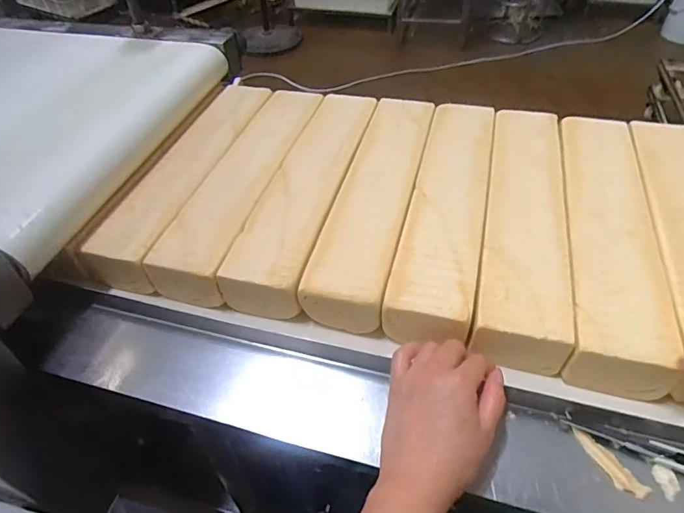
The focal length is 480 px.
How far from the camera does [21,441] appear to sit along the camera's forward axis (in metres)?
0.429

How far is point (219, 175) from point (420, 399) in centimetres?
35.4

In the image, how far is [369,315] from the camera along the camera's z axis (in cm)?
43.2

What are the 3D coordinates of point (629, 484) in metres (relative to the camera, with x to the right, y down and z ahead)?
(0.207, 0.164, 0.348)

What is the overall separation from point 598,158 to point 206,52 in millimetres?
542

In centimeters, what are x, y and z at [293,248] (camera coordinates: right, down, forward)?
(-4.7, -0.8, 46.5)

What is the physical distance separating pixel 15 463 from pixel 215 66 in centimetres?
54.9

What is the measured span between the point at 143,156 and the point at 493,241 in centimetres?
42.9

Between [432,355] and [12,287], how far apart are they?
0.374 meters

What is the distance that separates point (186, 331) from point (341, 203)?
8.10 inches

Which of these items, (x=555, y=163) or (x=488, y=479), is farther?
(x=555, y=163)

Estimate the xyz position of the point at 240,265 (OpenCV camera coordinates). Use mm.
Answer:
(-97, 9, 451)

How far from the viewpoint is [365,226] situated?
0.484 metres

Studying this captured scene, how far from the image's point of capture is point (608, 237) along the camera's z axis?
0.463 m

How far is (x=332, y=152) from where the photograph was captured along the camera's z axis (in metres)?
0.573

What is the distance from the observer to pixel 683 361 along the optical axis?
0.358 metres

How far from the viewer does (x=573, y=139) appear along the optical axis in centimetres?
57.5

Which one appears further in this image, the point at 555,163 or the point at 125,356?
the point at 555,163

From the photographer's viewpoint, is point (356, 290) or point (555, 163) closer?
point (356, 290)

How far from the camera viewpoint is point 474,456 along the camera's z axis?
0.334 metres

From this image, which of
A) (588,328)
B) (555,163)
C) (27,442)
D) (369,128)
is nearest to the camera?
(588,328)

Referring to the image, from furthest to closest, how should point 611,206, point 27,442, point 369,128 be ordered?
point 369,128, point 611,206, point 27,442

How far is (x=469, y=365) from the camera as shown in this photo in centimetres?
36.2
